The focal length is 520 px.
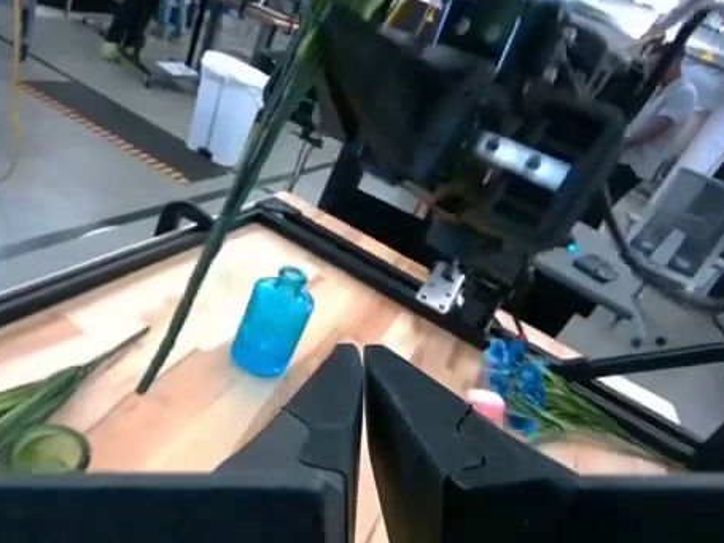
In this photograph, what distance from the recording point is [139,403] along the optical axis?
42.0 centimetres

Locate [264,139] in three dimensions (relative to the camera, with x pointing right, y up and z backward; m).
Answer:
(-0.036, 0.049, -0.188)

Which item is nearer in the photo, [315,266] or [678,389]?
[315,266]

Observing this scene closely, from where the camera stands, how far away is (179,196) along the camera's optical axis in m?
2.725

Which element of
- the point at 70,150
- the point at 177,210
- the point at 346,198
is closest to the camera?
the point at 177,210

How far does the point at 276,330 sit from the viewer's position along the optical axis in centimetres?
50.0

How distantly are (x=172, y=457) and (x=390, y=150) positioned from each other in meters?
0.306

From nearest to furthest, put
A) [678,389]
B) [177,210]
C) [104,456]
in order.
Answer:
[104,456]
[177,210]
[678,389]

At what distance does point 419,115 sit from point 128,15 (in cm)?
486.4

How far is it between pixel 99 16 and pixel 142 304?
17.414 feet

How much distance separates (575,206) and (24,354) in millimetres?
430

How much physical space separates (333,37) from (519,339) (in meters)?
0.592

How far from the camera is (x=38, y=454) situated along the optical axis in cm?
22.3

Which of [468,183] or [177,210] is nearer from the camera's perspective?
[468,183]

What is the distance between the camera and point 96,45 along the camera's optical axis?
4.501 meters

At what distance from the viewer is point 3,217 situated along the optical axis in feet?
6.342

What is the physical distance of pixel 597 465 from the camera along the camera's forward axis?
63.3 cm

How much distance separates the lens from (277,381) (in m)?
0.519

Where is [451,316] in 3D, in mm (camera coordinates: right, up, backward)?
(127, -65, -766)

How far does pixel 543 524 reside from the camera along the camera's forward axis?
39mm

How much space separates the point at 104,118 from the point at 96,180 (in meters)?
0.931

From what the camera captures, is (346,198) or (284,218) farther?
(346,198)

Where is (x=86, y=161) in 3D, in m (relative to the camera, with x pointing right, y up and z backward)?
(-1.462, 0.584, -2.610)
